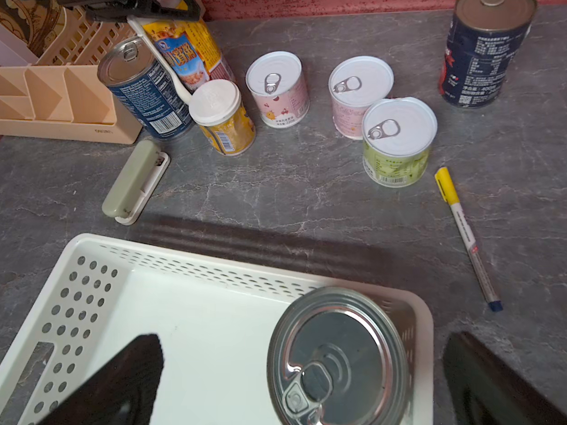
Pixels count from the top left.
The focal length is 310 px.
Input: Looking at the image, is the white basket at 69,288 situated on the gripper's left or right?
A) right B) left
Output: B) left
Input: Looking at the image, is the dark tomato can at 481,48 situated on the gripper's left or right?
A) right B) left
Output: A) right
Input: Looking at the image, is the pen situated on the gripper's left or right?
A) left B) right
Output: B) right
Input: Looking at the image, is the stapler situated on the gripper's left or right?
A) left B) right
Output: A) left
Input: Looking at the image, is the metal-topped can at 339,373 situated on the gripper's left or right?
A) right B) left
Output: A) right
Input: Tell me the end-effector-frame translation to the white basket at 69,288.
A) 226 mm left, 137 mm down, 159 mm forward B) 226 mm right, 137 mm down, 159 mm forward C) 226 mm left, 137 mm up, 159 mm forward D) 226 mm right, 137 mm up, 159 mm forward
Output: A) 226 mm left, 137 mm down, 159 mm forward
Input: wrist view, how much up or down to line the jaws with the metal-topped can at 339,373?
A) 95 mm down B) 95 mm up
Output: A) 95 mm down
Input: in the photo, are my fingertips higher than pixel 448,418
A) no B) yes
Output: B) yes
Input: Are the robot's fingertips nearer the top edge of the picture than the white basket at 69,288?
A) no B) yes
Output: A) no
